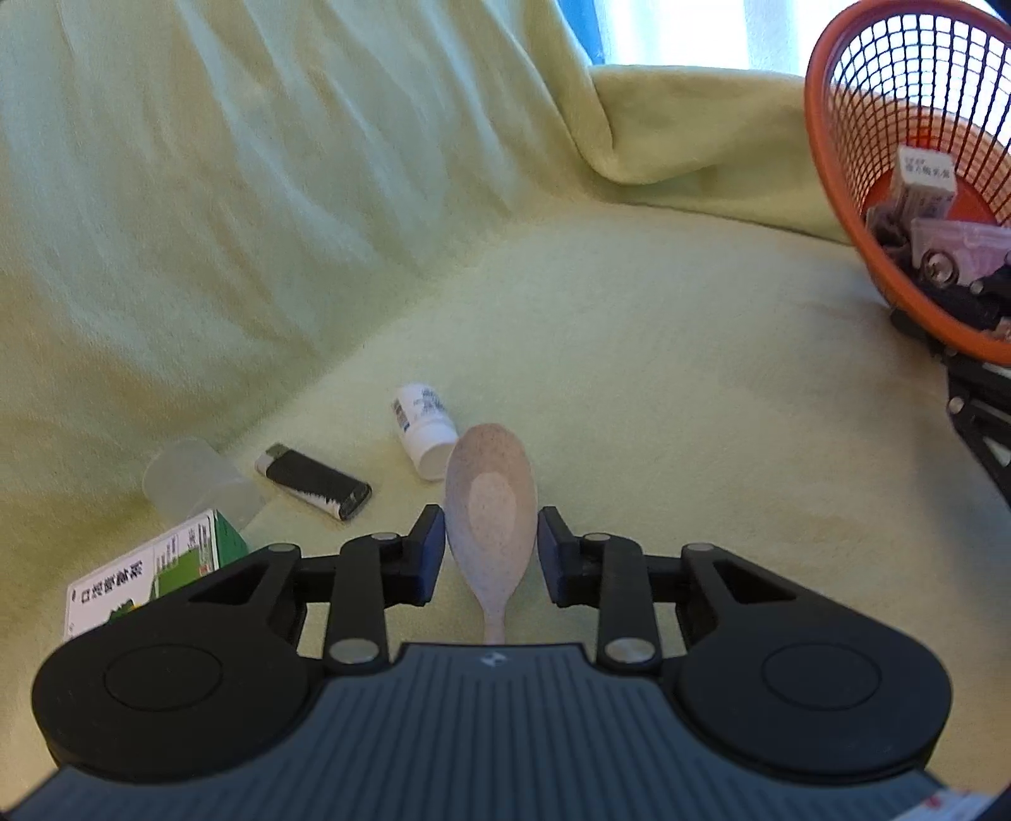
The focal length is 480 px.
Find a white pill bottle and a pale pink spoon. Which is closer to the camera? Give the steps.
White pill bottle: at (424, 433), depth ≈ 20.5 cm
Pale pink spoon: at (490, 479), depth ≈ 14.7 cm
Comparison: 14.7 < 20.5
Answer: pale pink spoon
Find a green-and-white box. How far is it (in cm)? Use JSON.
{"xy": [158, 575], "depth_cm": 15.7}
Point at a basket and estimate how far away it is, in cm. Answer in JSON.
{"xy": [821, 158], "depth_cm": 17.0}
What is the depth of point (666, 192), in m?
0.454
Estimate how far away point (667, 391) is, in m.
0.211
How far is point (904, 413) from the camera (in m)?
0.167
